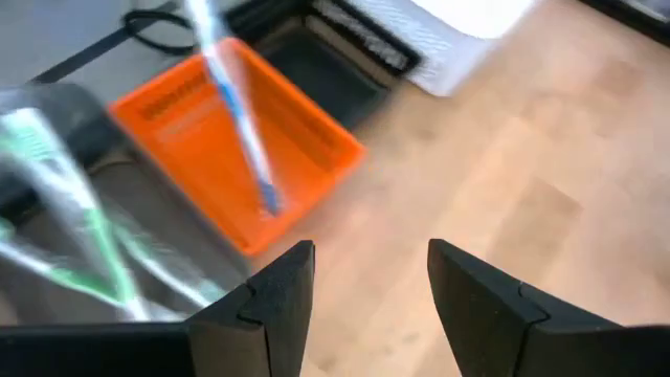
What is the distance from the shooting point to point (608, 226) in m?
0.301

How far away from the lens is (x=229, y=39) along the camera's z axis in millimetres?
269

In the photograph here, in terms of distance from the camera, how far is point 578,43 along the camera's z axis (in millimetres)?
400

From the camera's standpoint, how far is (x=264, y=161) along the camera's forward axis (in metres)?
0.266

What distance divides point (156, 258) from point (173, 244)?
1.52 inches

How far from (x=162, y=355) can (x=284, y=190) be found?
250mm

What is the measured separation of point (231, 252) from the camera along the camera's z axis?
25.3cm

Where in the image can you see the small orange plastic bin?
[236,141]

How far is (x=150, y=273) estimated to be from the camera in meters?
0.219

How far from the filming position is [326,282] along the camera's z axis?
258 mm

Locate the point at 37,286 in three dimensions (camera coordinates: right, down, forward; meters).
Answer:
(-0.212, 0.067, 0.237)

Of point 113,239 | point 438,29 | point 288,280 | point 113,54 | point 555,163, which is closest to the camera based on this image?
point 288,280

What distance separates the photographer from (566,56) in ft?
1.276

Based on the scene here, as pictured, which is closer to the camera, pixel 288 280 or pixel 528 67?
pixel 288 280

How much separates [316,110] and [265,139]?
0.237 feet

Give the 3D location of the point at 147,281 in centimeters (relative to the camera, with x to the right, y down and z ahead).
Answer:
(-12.5, 5.8, 22.0)

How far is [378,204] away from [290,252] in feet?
0.660

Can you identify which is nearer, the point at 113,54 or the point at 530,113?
the point at 530,113
